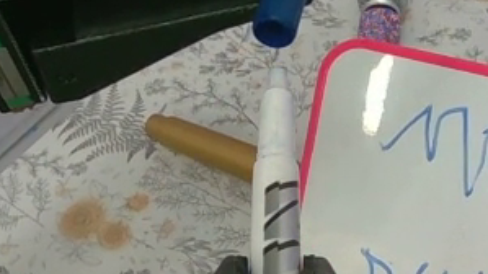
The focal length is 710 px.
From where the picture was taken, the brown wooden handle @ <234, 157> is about 63.4 centimeters away.
